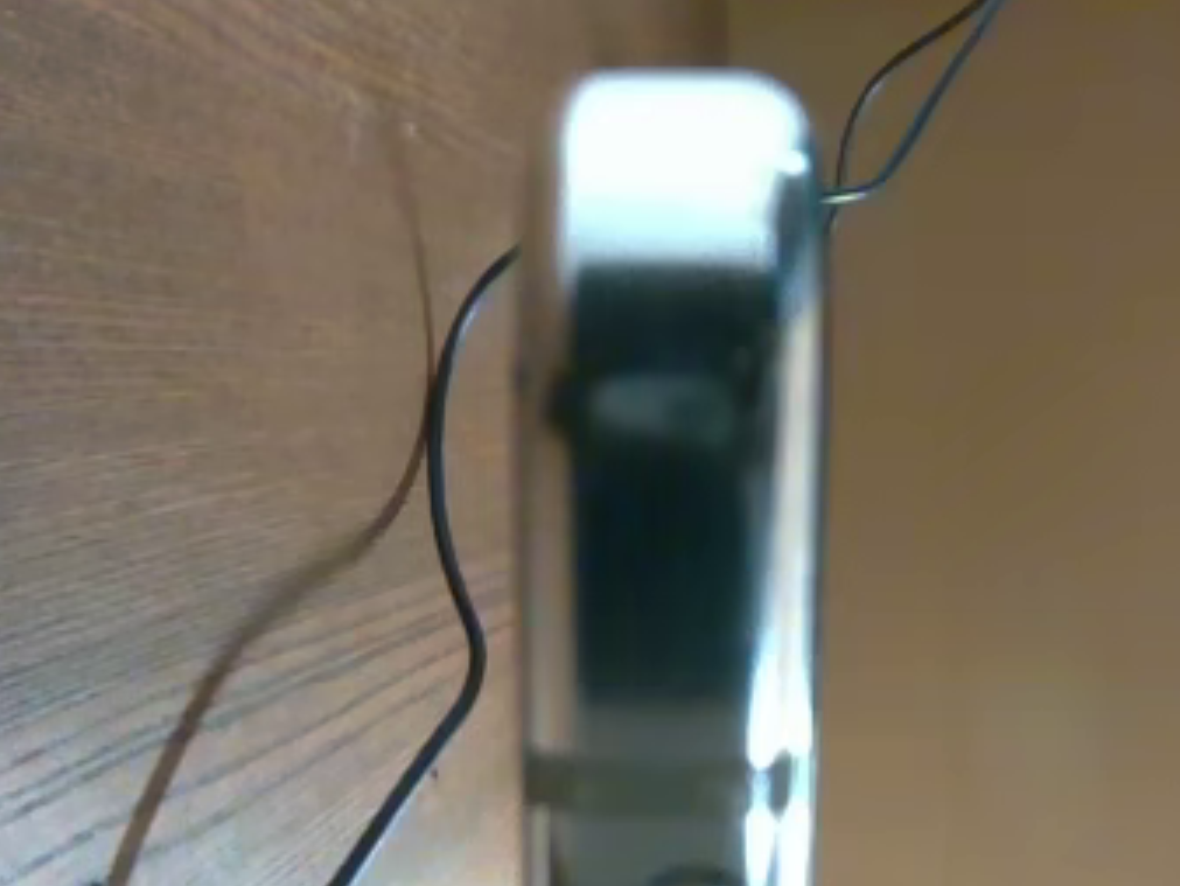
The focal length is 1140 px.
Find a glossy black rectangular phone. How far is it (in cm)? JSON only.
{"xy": [670, 534], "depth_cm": 5.6}
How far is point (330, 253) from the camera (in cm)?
29.7
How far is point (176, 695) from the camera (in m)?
0.234
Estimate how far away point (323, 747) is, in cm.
29.3
